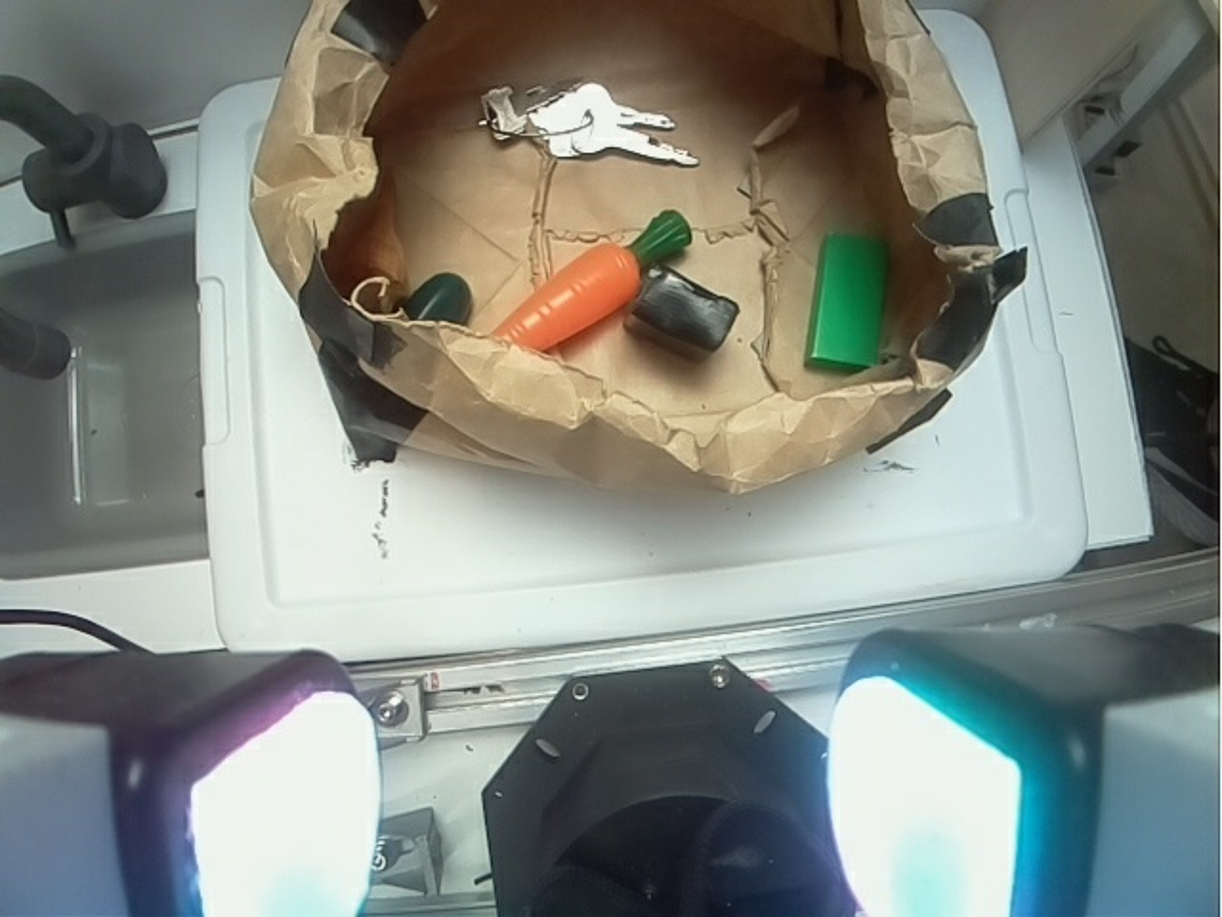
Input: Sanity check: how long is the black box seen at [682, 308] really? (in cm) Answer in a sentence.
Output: The longest side of the black box seen at [682, 308] is approximately 3.9 cm.
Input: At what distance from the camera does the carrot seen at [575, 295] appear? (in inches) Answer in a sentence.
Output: Seen from the camera, the carrot seen at [575, 295] lies at a depth of 10.9 in.
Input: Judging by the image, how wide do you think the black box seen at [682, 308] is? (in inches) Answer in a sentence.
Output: From the image, the width of the black box seen at [682, 308] is estimated at 1.0 in.
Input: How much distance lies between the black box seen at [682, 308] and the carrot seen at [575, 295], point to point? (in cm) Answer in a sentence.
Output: Going straight from the black box seen at [682, 308] to the carrot seen at [575, 295] covers 5.0 cm.
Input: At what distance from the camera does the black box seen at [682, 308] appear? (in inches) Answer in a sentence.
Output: In this image, the depth of the black box seen at [682, 308] is roughly 10.0 in.
